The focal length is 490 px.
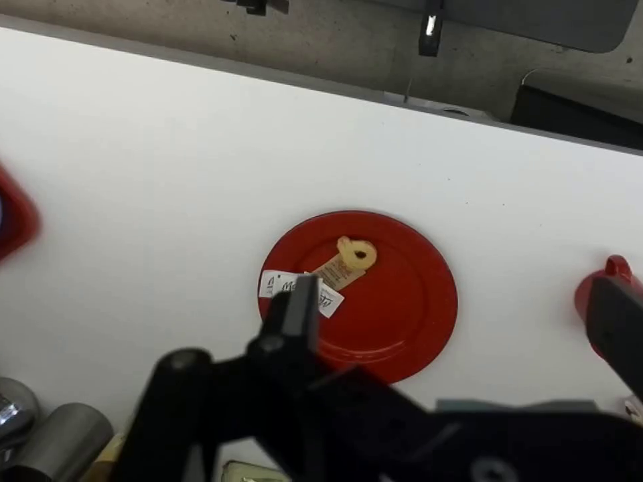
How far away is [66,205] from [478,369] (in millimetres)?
602

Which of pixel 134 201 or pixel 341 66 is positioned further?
pixel 341 66

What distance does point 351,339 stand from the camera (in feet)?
2.23

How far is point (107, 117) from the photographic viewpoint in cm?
63.0

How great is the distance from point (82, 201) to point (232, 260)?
0.699ft

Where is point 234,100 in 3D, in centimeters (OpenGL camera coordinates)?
(-10.2, 16.7, -59.2)

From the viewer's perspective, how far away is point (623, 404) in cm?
64.2

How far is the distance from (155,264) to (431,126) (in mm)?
415

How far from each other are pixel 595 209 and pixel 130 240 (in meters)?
0.60

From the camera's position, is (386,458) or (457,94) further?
(457,94)

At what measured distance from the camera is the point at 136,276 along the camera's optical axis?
712 mm

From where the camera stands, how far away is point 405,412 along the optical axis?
0.284 ft

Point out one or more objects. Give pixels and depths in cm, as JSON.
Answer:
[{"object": "plate", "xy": [414, 295], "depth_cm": 63.6}]

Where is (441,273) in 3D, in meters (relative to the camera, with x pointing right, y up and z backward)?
(0.149, -0.040, -0.602)

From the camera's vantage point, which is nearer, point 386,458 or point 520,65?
point 386,458

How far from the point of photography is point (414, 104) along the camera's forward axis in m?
0.57

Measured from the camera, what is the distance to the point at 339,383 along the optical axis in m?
0.10

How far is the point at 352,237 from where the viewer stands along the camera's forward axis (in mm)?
617
